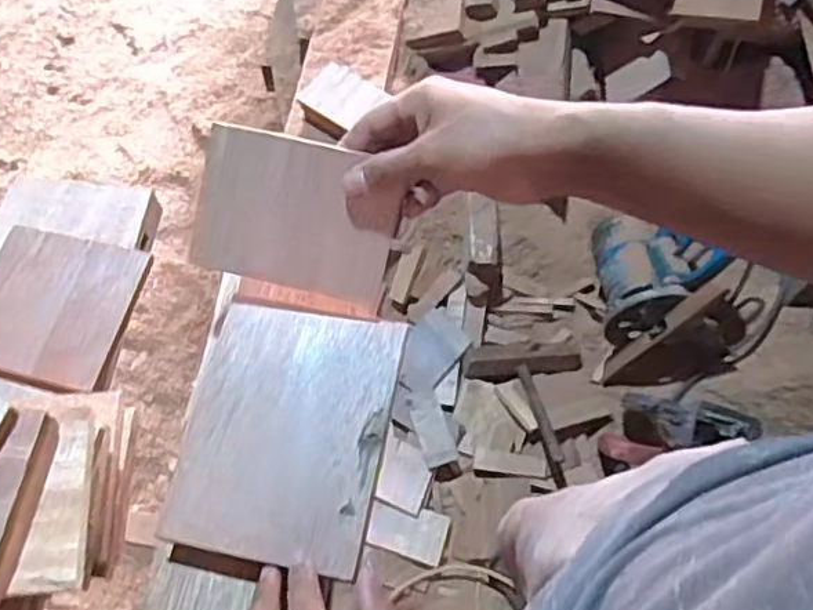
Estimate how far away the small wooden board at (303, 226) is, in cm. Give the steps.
Opposite edges: (196, 199), (393, 243)
Physical size ≈ 14.0 cm
Size in the image = √((393 − 196)² + (243 − 199)²) = 202 px
Focal length ≈ 780 px
Distance from the camera = focal length × physical size ÷ size in the image = 780 × 14.0 ÷ 202 = 54.1 cm
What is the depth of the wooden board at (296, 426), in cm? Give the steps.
Opposite edges: (308, 313), (253, 564)
Physical size ≈ 17.2 cm
Size in the image = √((308 − 253)² + (564 − 313)²) = 257 px
Distance from the camera = focal length × physical size ÷ size in the image = 780 × 17.2 ÷ 257 = 52.2 cm
